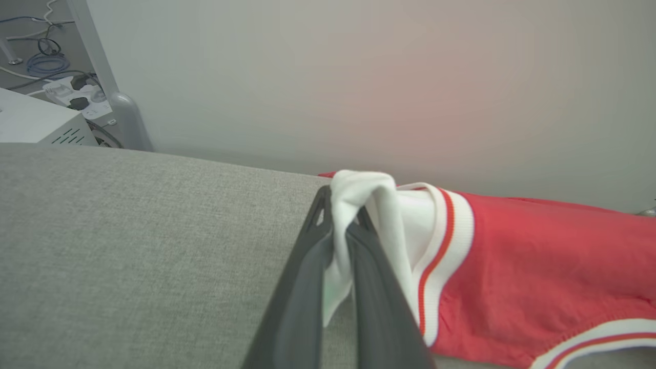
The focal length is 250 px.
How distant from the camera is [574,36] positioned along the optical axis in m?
0.291

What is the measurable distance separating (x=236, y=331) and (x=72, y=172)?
16.9 cm

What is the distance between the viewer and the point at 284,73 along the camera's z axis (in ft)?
1.147

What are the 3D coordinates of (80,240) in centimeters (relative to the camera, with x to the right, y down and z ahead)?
(-14.3, 3.7, 13.8)

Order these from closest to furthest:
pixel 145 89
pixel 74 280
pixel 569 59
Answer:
pixel 74 280
pixel 569 59
pixel 145 89

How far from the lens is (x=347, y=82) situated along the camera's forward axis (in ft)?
1.161

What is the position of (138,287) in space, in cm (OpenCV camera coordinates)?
(-10.0, 5.9, 12.9)

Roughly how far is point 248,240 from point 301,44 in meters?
0.264

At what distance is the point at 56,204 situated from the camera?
151 mm

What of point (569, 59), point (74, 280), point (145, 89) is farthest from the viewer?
point (145, 89)

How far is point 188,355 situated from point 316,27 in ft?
1.090

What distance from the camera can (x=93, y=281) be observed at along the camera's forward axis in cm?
12.5

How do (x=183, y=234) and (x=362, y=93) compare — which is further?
(x=362, y=93)

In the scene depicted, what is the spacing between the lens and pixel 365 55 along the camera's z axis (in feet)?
1.068

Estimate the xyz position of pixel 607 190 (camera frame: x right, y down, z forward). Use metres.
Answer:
(0.553, 0.029, 0.467)

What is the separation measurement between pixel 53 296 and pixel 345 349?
15.1 centimetres

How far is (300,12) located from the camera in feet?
0.967

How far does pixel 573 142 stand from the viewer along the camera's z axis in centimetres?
40.1

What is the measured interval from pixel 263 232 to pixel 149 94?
0.361 m

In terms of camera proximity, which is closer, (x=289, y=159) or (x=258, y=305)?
(x=258, y=305)

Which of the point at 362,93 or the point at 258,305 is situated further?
the point at 362,93

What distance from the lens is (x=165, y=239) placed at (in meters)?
0.152

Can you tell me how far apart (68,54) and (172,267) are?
1.146 metres
